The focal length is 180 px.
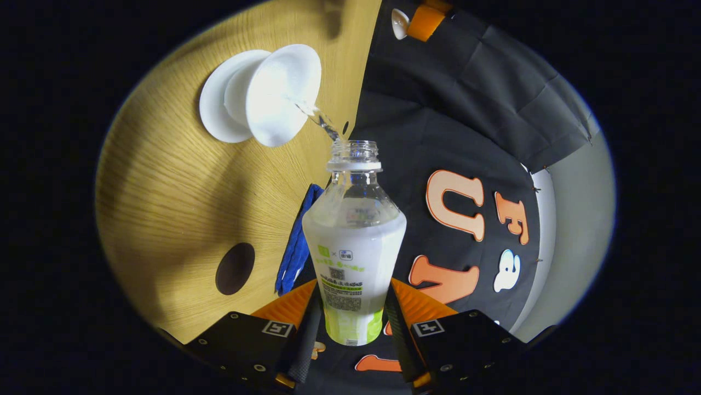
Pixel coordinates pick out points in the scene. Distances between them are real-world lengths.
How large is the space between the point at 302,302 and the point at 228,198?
0.126 m

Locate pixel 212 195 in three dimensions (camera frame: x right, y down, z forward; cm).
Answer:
(-12.0, -0.7, 11.6)

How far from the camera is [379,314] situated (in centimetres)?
11.5

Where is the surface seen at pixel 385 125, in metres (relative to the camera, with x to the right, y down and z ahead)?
(0.136, -0.353, 0.649)

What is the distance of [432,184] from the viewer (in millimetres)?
591

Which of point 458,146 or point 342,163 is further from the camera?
point 458,146

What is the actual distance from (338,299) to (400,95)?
883mm

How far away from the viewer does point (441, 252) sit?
0.498 m

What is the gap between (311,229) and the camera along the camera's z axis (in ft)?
0.276

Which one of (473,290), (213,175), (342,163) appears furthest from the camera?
(473,290)

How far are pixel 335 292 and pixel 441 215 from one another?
1.816 feet

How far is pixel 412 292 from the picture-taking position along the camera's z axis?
0.108m

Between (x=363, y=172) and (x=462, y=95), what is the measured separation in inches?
36.88

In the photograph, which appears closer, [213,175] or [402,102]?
[213,175]

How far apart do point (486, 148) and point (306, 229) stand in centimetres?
93.4

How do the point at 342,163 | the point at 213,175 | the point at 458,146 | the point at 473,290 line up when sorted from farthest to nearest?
the point at 458,146, the point at 473,290, the point at 213,175, the point at 342,163

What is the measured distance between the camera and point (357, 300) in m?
0.097

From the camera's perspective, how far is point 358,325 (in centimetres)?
10.7

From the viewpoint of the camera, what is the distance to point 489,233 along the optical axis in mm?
538

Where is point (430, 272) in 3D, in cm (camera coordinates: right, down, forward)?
(24.6, 25.1, 46.7)

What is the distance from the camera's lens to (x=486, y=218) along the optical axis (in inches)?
22.05

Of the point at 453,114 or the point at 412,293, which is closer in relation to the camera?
the point at 412,293

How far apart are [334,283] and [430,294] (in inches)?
20.01
